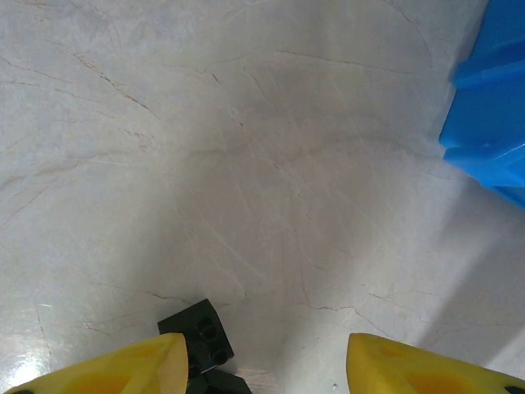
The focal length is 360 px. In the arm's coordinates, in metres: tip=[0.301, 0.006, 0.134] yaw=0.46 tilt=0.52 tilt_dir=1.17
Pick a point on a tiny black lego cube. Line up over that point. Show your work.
Tiny black lego cube: pixel (209, 349)
Where the gripper would land: (181, 258)
Offset right in the picture: about 0.010 m
Offset up in the picture: about -0.049 m
Picture right, in the arm's axes = (cos(yaw), sin(yaw)) = (cos(0.46), sin(0.46)) = (0.896, 0.444)
Picture up, in the arm's axes = (-sin(yaw), cos(yaw)) = (-0.444, 0.896)
Move = offset right * picture right + offset up * picture up = 0.010 * (0.896, 0.444) + (-0.049) * (-0.444, 0.896) = (0.031, -0.039) m
Target = tip + move = (0.301, 0.006) + (0.031, -0.039) = (0.332, -0.033) m
Distance to move = sqrt(0.031^2 + (-0.039)^2) = 0.050 m
Lined up before the move (within 0.02 m)? 0.050 >= 0.02, so no
